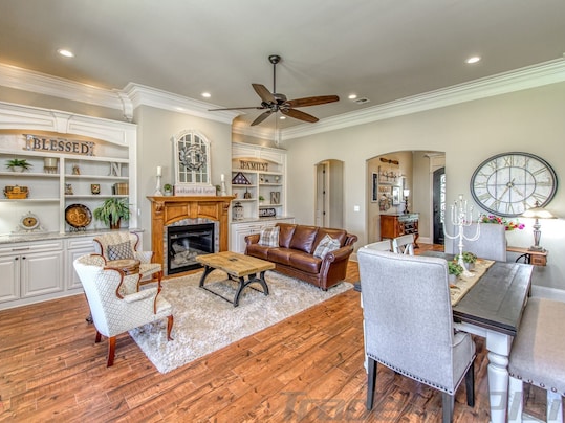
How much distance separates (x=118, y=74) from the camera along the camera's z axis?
162 inches

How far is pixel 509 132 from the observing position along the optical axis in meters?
4.23

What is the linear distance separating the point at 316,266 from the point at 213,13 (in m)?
3.47

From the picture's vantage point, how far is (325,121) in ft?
21.3

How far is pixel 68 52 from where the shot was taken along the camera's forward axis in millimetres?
3472

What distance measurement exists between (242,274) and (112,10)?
3150 mm

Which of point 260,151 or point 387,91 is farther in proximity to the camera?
point 260,151

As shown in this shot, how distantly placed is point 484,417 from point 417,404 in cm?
41

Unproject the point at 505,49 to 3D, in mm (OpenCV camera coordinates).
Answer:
(2709, -1970, 3434)

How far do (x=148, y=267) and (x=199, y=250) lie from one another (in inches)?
74.6

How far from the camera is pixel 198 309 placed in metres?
3.57

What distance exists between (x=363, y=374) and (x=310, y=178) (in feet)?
16.9

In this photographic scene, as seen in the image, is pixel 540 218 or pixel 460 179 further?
pixel 460 179

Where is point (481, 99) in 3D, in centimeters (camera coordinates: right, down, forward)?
(313, -176, 444)

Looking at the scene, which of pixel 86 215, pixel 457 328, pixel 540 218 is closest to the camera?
pixel 457 328

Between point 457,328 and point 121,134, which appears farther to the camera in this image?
point 121,134

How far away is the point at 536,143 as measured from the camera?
4.03m

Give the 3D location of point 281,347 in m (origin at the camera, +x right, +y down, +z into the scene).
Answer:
(-0.02, 1.36, 2.78)

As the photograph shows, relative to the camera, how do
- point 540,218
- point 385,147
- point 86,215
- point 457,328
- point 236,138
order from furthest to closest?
point 236,138
point 385,147
point 86,215
point 540,218
point 457,328

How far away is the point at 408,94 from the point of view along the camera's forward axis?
4.90 m

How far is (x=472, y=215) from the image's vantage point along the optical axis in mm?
4619

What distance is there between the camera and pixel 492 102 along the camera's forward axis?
435 centimetres

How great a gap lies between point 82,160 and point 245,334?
402cm
